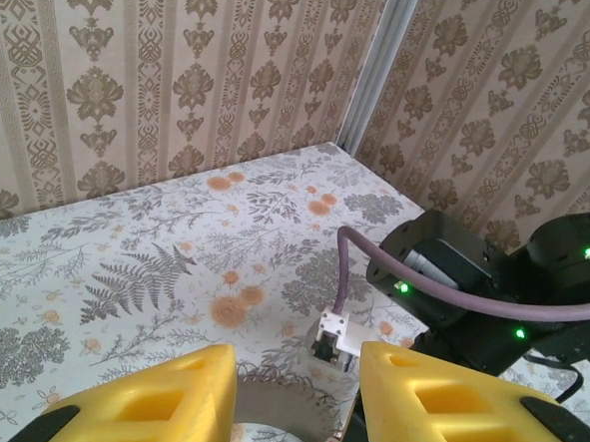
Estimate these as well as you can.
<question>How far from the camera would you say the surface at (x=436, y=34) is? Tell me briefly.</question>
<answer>Looks like 0.730 m.</answer>
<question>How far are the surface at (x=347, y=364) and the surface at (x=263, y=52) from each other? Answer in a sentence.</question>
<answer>My estimate is 0.507 m.</answer>
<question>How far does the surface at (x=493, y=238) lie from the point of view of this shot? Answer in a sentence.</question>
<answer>It's 0.764 m away.</answer>
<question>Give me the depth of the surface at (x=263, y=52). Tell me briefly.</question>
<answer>Depth: 0.626 m.</answer>
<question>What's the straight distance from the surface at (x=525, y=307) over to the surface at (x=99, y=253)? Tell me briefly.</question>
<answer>Looks like 0.477 m.</answer>
